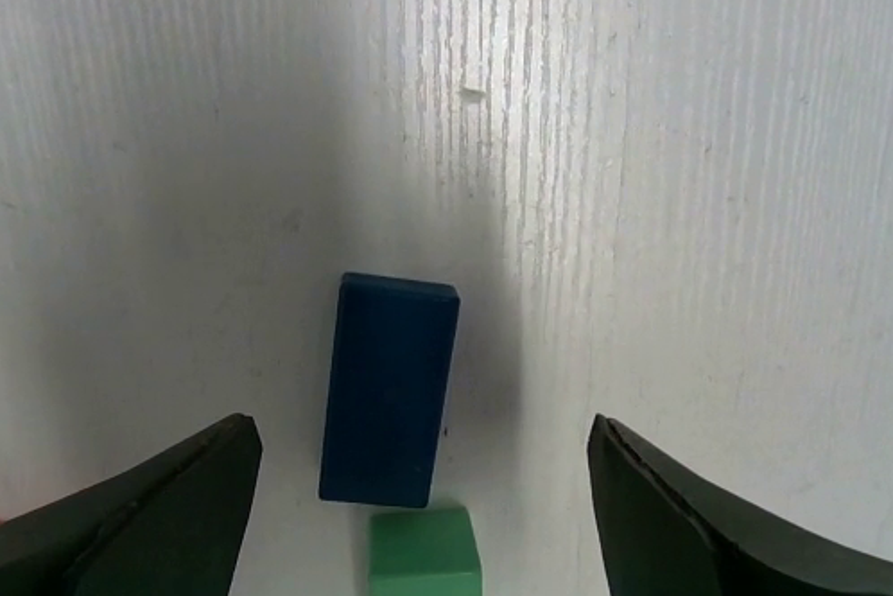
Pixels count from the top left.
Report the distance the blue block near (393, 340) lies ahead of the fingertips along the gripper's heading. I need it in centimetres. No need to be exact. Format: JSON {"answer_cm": 3}
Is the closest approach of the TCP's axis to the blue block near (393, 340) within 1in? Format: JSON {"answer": true}
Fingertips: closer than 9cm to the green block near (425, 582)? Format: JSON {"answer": true}
